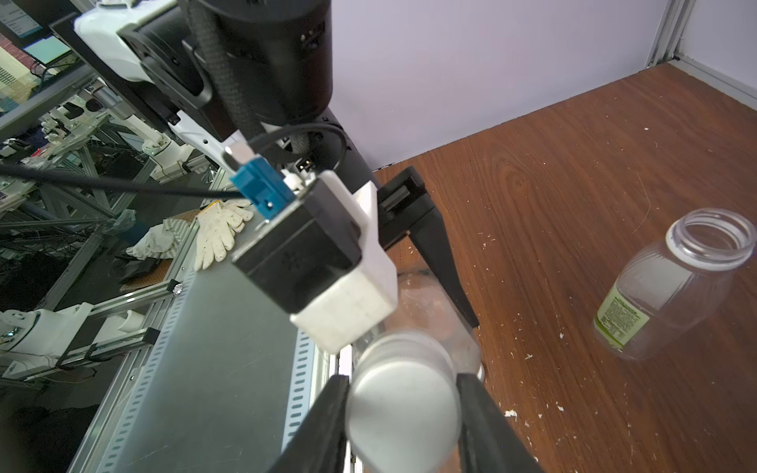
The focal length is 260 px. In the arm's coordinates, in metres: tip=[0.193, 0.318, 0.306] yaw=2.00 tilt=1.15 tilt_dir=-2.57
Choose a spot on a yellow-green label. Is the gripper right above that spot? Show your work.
Yellow-green label: at (619, 321)
Going straight down, the gripper lands at: (393, 389)
Offset right in the image ≈ 0.175 m
Offset up in the image ≈ 0.088 m
Image right, in the arm's axes = (cos(yaw), sin(yaw)) = (cos(2.00), sin(2.00)) = (-0.416, 0.909)
Image up, in the arm's axes = (-sin(yaw), cos(yaw)) = (-0.909, -0.416)
Move = offset right × image right + offset up × image up = 0.175 × (-0.416, 0.909) + 0.088 × (-0.909, -0.416) = (-0.153, 0.122) m
New position = tip + move = (0.193, 0.318) + (-0.153, 0.122) = (0.040, 0.440) m
Length of the move = √((-0.153)² + 0.122²) = 0.196 m
Lined up (within 0.02 m)? 0.196 ≥ 0.02, so no
